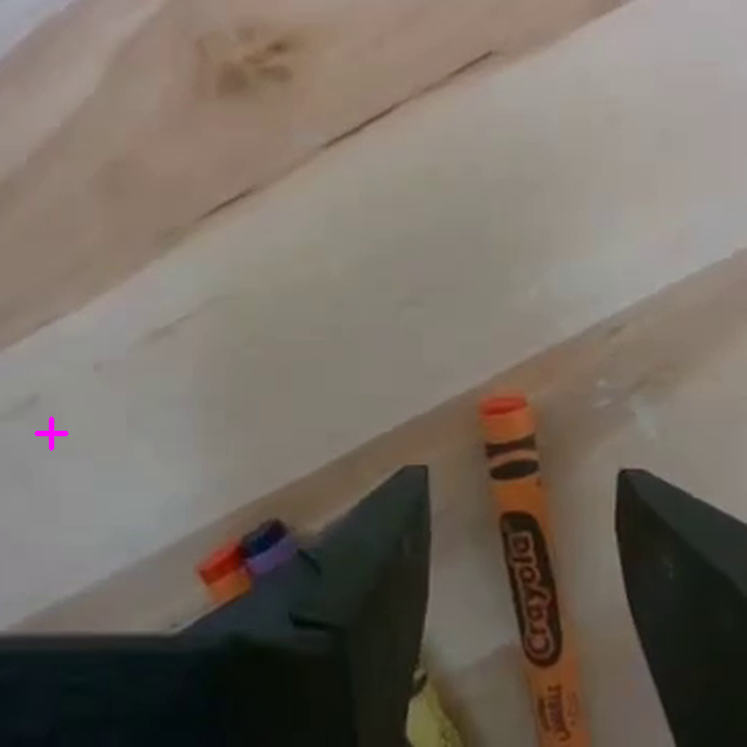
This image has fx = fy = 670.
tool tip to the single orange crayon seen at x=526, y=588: 0.7 inches
